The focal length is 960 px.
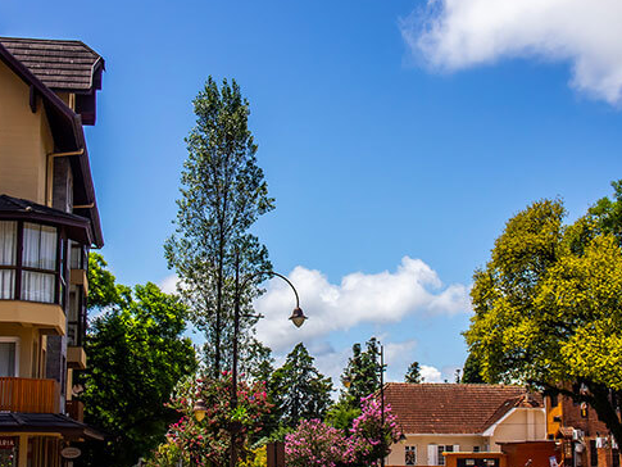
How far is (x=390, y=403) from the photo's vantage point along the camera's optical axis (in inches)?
2654

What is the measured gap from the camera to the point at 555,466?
58027 millimetres

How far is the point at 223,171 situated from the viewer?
126 feet

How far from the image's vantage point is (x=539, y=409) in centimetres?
6612

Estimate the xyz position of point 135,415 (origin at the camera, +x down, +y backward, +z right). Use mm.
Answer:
(9256, -48813, -8957)

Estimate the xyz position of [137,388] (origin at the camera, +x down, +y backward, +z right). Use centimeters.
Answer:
(788, -4881, -882)

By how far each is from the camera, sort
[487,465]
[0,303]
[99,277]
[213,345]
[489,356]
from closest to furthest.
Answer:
[0,303]
[489,356]
[213,345]
[99,277]
[487,465]

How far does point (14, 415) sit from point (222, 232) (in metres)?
14.1

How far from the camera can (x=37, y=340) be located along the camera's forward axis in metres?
28.8

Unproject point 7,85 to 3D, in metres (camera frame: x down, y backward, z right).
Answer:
(-4.37, -28.57, -8.98)

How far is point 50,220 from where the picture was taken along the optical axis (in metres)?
27.0

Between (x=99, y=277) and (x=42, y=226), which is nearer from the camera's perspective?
(x=42, y=226)

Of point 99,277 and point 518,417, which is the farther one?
point 518,417

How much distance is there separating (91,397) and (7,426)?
77.1ft

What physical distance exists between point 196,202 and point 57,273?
11.1m

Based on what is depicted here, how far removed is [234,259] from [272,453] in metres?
10.4

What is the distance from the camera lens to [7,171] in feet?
92.4

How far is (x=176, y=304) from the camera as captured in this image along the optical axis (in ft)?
169

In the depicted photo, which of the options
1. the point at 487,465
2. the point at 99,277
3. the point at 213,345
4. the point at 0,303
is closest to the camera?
the point at 0,303

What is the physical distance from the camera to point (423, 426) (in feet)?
216

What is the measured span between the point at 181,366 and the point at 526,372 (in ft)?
79.6

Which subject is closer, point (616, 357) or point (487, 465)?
point (616, 357)

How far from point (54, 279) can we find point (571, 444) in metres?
41.2
